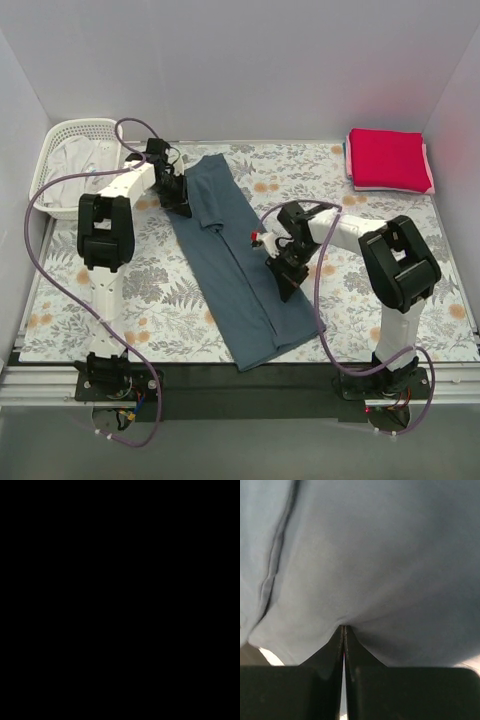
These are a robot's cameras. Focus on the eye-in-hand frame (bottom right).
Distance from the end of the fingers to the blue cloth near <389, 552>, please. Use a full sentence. The gap from the gripper tips to the blue cloth near <389, 552> is around 68mm.
